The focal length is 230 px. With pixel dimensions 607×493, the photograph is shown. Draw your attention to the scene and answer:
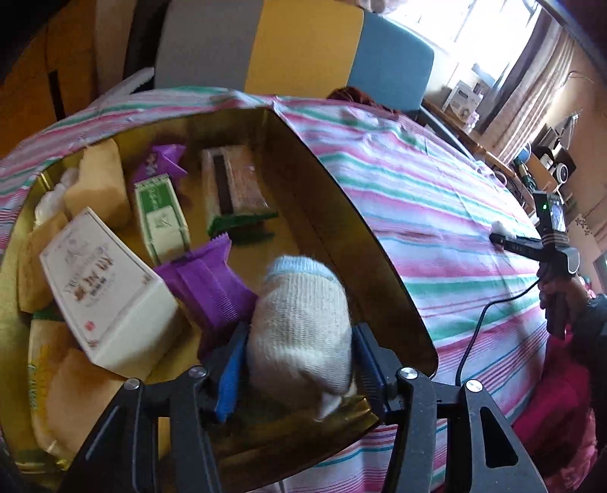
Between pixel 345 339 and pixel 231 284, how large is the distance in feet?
0.214

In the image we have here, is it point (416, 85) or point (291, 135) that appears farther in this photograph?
point (416, 85)

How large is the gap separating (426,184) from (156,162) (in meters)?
0.364

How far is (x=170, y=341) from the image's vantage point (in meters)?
0.117

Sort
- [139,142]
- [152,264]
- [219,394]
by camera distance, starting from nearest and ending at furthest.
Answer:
[219,394]
[152,264]
[139,142]

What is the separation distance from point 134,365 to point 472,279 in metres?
0.330

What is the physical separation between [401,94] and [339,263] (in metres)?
0.985

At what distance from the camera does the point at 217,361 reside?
80 mm

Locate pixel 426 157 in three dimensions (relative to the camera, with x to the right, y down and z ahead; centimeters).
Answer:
(25.6, -22.2, 39.0)

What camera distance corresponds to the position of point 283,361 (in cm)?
8.2

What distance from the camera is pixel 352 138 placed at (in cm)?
31.1

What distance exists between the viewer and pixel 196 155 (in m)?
0.216

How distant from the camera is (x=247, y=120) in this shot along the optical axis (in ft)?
0.685

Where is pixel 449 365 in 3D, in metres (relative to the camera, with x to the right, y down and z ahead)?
(0.126, 0.084, 0.156)

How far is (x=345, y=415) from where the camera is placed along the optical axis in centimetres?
12.0

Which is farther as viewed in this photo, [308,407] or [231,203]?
[231,203]

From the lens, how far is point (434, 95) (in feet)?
3.085

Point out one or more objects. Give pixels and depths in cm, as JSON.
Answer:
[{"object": "sock", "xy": [300, 322], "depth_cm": 9.3}, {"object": "gold tin", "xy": [352, 212], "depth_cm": 14.8}, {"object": "striped cloth", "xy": [436, 212], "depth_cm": 28.2}]
